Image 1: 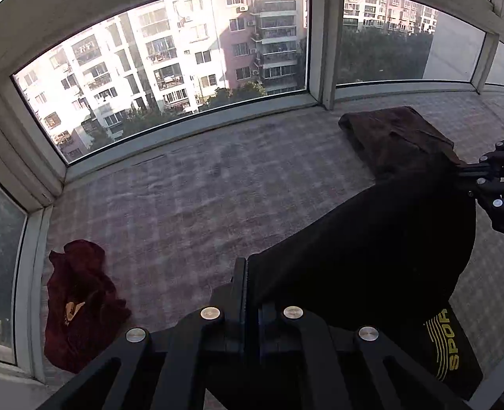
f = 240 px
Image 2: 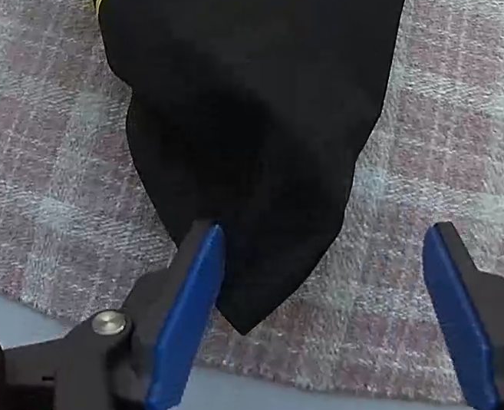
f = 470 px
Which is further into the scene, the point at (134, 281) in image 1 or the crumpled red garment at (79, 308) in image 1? The point at (134, 281) in image 1.
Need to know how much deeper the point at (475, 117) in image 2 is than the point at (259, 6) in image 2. 0.024 m.
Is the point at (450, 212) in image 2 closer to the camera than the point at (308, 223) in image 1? Yes.
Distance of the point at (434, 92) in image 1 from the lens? 0.599 m.
